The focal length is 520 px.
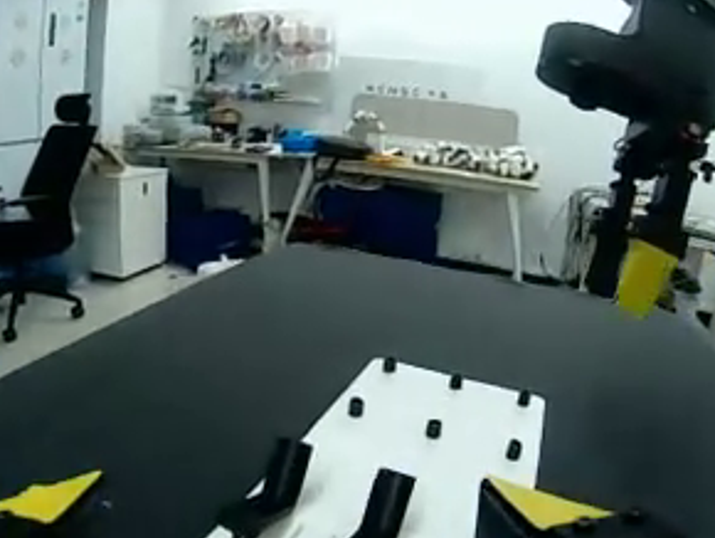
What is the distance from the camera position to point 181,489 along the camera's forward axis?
0.28 m

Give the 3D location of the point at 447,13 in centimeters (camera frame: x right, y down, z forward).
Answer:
(59.3, -159.0, 294.9)

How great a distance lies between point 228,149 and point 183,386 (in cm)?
275.4

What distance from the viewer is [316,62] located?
3.26 metres

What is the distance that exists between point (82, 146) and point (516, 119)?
92.95 inches

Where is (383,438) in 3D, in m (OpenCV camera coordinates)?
(0.020, 0.117, 0.350)

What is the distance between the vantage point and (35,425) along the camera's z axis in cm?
31.6

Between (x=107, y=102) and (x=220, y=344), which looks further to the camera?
(x=107, y=102)

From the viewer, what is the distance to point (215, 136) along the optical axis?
329.2cm

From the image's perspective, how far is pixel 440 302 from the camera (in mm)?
657

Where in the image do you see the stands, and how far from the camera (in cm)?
[378, 521], 23.7 cm

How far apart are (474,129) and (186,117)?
1.89 meters

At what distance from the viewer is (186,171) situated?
3.58 metres

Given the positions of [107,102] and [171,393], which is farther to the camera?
[107,102]

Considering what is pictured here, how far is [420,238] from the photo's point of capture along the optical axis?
3059mm

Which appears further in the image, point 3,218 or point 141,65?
point 141,65

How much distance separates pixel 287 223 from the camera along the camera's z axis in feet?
9.55

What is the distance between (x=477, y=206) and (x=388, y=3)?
141.6 centimetres
